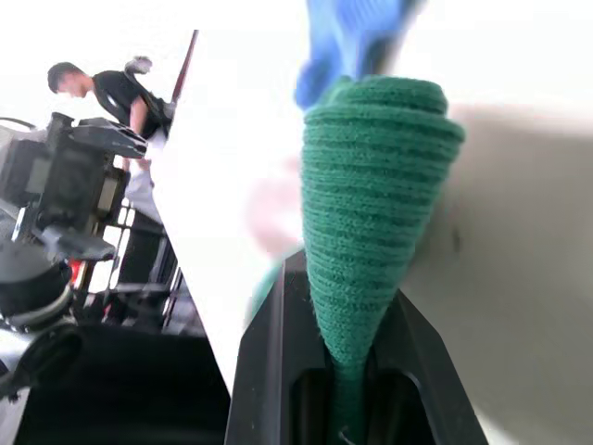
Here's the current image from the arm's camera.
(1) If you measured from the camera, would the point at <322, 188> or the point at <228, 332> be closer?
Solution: point at <322, 188>
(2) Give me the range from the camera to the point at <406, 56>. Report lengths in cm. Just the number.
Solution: 17.1
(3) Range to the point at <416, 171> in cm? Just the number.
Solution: 5.4
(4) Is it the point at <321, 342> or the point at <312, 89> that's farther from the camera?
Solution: point at <312, 89>
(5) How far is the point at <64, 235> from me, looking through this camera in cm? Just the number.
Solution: 20.8
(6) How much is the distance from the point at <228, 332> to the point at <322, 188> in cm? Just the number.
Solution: 25.7
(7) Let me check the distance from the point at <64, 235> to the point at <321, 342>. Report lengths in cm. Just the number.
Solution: 20.3
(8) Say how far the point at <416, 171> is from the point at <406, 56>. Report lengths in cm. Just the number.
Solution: 14.1
